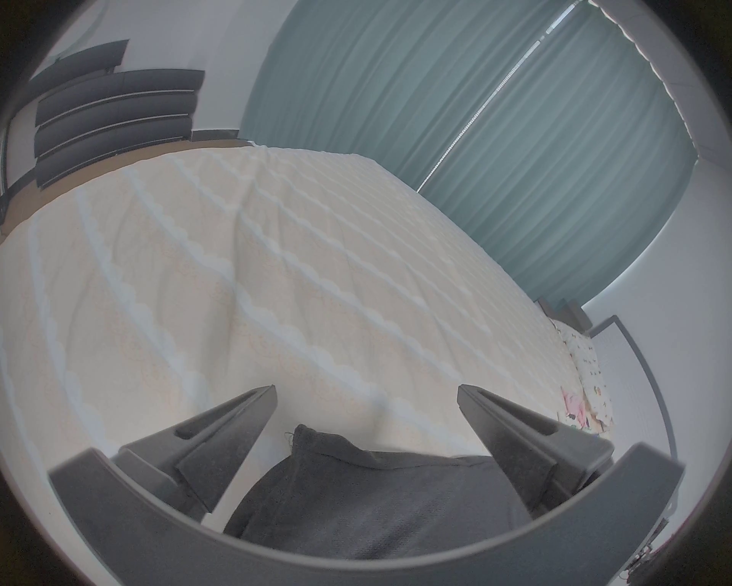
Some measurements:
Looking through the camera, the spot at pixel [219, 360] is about 4 in away.
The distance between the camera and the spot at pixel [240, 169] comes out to 11 in.
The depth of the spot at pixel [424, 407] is 7 in.
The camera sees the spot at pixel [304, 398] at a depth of 5 in.
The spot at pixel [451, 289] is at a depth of 15 in.
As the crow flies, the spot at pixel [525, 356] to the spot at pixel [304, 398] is 21 in.
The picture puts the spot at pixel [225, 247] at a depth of 6 in.
